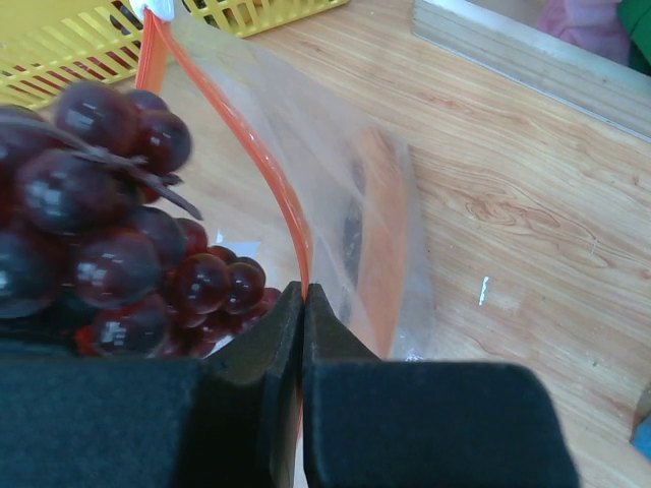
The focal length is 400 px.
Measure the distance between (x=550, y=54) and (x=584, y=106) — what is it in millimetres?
66

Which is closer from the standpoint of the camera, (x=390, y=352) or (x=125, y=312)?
(x=125, y=312)

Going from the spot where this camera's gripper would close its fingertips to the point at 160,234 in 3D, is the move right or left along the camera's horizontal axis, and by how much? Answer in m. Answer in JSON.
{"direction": "left", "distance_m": 0.033}

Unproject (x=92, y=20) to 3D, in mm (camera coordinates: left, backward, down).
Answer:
(192, -325, -183)

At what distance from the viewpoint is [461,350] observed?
347 mm

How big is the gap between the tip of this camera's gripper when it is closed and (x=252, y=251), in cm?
24.2

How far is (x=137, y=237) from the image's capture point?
0.089 meters

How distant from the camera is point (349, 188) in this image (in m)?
0.352

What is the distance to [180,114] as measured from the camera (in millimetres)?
413

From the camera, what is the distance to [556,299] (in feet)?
1.122

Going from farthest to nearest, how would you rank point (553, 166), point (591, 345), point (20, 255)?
point (553, 166), point (591, 345), point (20, 255)

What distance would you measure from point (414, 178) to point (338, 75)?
131 mm

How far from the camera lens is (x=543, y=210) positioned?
1.157 feet

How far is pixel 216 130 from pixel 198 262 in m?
0.327

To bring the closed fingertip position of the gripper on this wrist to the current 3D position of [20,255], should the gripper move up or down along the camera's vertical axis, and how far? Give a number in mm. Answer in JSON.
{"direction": "up", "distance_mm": 17}

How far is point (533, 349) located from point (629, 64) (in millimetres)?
258

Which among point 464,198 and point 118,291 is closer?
point 118,291

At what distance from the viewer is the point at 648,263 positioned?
1.101ft

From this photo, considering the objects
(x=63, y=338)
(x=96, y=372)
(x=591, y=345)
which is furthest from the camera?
(x=591, y=345)

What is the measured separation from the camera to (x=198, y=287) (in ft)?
0.355

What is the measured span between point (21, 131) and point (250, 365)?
6.7cm

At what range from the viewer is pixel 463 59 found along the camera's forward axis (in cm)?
38.0

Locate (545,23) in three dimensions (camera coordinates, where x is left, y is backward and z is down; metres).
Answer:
(-0.204, -0.357, -0.198)

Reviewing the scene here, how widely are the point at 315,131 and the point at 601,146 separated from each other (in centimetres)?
26.0

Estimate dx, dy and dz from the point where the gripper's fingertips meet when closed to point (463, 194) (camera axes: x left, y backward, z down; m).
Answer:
(-0.136, -0.215, -0.063)

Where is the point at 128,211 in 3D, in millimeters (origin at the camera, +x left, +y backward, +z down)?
(46, -93, -7)

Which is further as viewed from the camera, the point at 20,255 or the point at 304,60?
the point at 304,60
